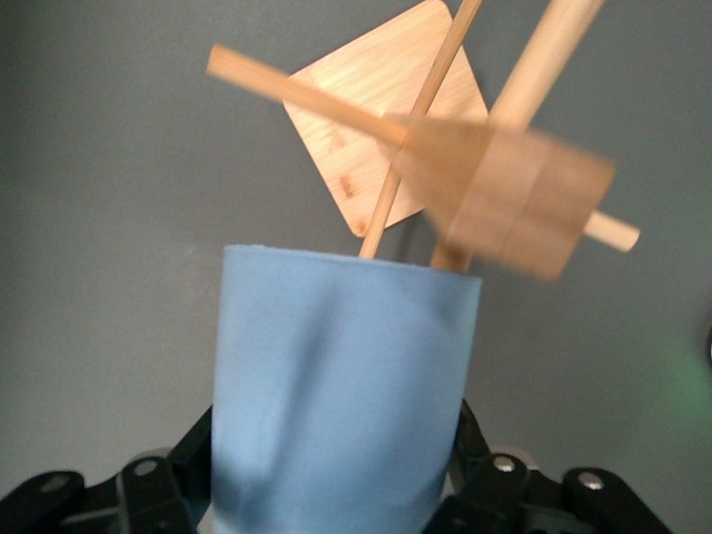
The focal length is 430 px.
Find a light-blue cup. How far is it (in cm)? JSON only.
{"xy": [345, 350], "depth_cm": 10.3}
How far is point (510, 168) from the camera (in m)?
0.078
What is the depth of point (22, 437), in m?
0.524
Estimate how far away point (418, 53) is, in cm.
37.3
